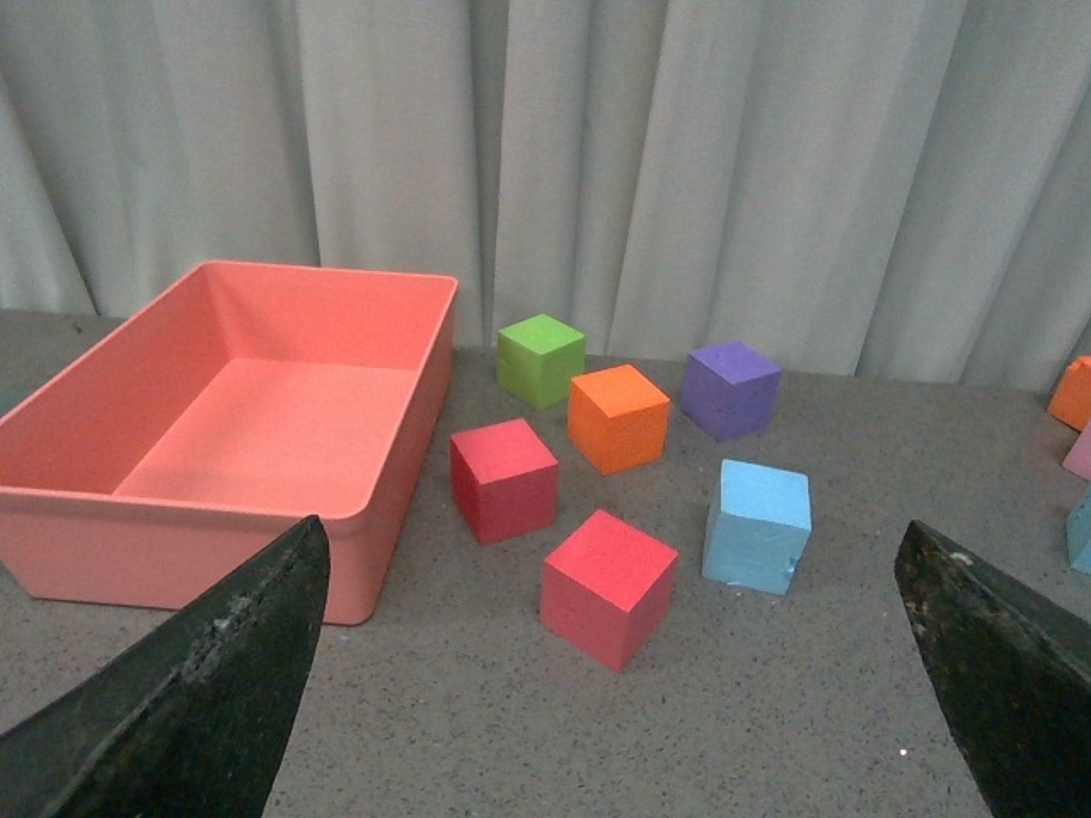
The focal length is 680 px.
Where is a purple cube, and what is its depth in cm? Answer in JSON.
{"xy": [728, 387], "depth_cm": 58.5}
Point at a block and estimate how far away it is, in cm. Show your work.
Location: (607, 580)
Opposite edges: (570, 643), (640, 532)
Size in pixels = √((640 - 570)² + (643 - 532)²) = 131 px
True size ≈ 8.0 cm
Depth = focal length × true size / size in pixels = 680 × 8.0 / 131 = 41.5 cm
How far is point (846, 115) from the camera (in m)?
0.582
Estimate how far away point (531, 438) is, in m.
0.501
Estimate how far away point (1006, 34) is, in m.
0.559
